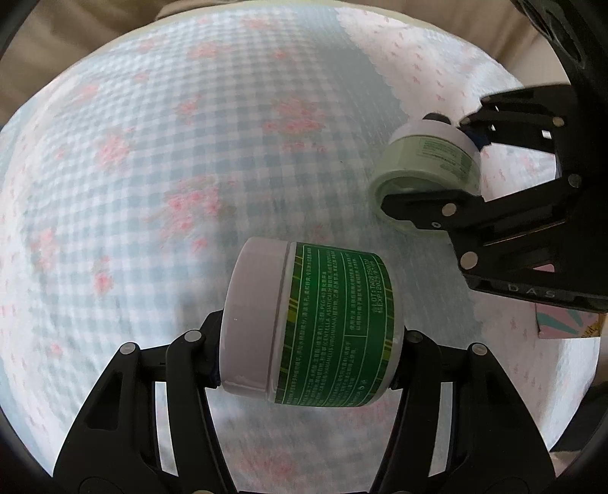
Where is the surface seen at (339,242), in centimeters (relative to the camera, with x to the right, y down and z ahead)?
(2.3, 0.5, 15.5)

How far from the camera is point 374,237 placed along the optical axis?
0.159 m

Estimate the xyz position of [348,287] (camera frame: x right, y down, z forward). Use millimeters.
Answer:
(16, 19, 82)

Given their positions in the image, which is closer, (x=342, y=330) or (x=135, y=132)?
(x=342, y=330)

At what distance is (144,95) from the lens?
0.562 feet

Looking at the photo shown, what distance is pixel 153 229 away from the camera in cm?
13.9

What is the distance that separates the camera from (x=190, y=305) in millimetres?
129

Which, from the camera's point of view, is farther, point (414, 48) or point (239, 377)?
point (414, 48)

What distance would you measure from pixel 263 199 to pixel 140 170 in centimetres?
10.9

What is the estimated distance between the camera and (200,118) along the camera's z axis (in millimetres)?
168

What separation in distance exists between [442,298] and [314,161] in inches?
5.66

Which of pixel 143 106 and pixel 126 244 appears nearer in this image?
pixel 126 244

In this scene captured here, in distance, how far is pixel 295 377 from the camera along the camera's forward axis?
0.068 m

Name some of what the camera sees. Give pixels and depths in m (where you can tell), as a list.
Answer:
- dark green labelled jar (334, 327): 0.072 m
- small colourful card (566, 323)
- blue-and-white checked cloth (190, 171): 0.154 m

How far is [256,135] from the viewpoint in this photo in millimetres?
168

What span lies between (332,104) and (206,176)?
0.127 m

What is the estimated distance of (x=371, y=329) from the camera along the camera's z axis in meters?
0.072

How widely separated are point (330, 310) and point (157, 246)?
0.415 feet
